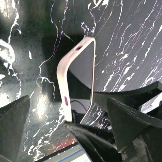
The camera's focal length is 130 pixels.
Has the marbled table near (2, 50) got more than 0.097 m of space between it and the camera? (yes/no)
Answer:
Yes.
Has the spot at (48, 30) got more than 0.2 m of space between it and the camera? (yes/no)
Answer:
No.
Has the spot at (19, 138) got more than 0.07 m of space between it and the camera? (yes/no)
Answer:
Yes.
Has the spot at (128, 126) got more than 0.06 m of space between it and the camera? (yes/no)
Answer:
Yes.
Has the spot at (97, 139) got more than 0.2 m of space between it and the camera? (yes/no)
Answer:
No.
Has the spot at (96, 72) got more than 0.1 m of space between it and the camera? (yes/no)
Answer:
Yes.
